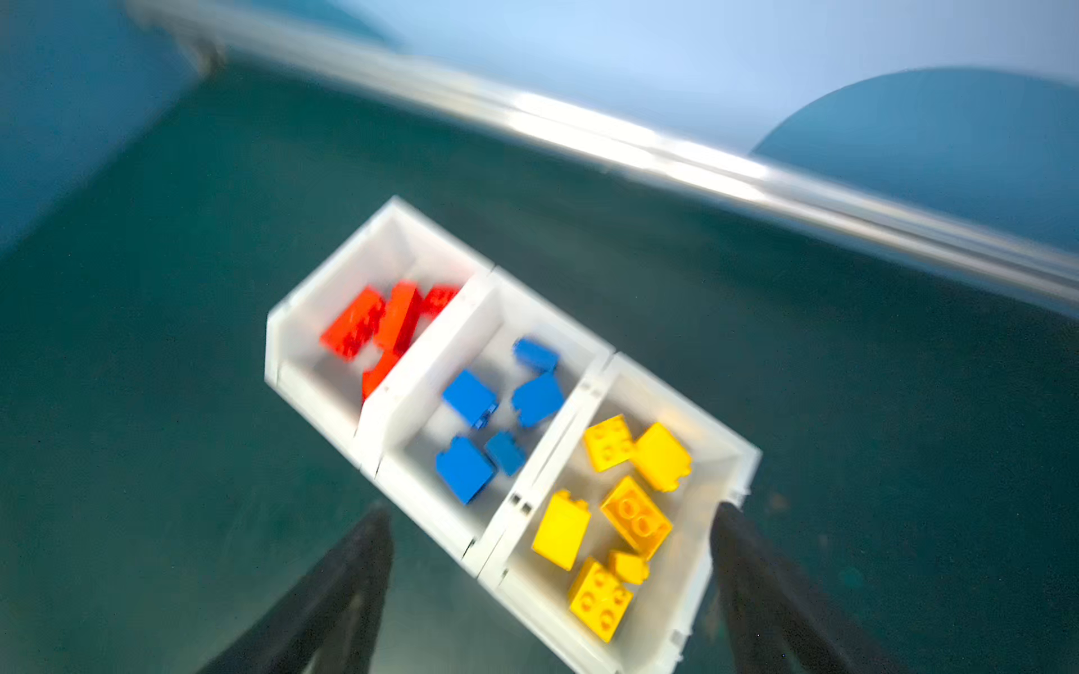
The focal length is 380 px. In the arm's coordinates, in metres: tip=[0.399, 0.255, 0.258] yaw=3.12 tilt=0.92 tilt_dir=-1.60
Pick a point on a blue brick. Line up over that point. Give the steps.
Blue brick: at (537, 399)
Spot straight below the gripper: (535, 528)
Offset right in the picture ≈ 0.001 m
Offset up in the picture ≈ 0.096 m
Picture right, in the arm's axes = (cos(yaw), sin(yaw)) = (cos(3.12), sin(3.12)) = (-1.000, 0.022)
Picture up, in the arm's axes = (-sin(yaw), cos(yaw)) = (-0.022, -1.000)
Move = offset right * picture right + offset up * picture up = 0.001 * (-1.000, 0.022) + 0.096 * (-0.022, -1.000) = (-0.003, -0.096) m
New position = tip + move = (0.399, 0.255) + (-0.003, -0.096) = (0.396, 0.159) m
Length of the move = sqrt((-0.003)^2 + (-0.096)^2) = 0.096 m
Lined up already (within 0.02 m)? 0.096 >= 0.02, so no
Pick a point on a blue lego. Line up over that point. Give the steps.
Blue lego: at (462, 464)
Spot straight below the gripper: (535, 528)
Offset right in the picture ≈ -0.060 m
Offset up in the picture ≈ 0.045 m
Picture right, in the arm's axes = (cos(yaw), sin(yaw)) = (cos(3.12), sin(3.12)) = (-1.000, 0.022)
Picture up, in the arm's axes = (-sin(yaw), cos(yaw)) = (-0.022, -1.000)
Move = offset right * picture right + offset up * picture up = -0.060 * (-1.000, 0.022) + 0.045 * (-0.022, -1.000) = (0.059, -0.046) m
New position = tip + move = (0.399, 0.255) + (0.059, -0.046) = (0.458, 0.209) m
Length of the move = sqrt(0.059^2 + (-0.046)^2) = 0.075 m
Lined up already (within 0.02 m)? 0.075 >= 0.02, so no
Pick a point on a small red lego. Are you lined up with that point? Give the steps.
Small red lego: at (346, 335)
Spot straight below the gripper: (535, 528)
Offset right in the picture ≈ -0.174 m
Offset up in the picture ≈ 0.147 m
Picture right, in the arm's axes = (cos(yaw), sin(yaw)) = (cos(3.12), sin(3.12)) = (-1.000, 0.022)
Picture up, in the arm's axes = (-sin(yaw), cos(yaw)) = (-0.022, -1.000)
Move = offset right * picture right + offset up * picture up = -0.174 * (-1.000, 0.022) + 0.147 * (-0.022, -1.000) = (0.171, -0.151) m
New position = tip + move = (0.399, 0.255) + (0.171, -0.151) = (0.570, 0.104) m
Length of the move = sqrt(0.171^2 + (-0.151)^2) = 0.228 m
Lined up (within 0.02 m)? 0.228 >= 0.02, so no
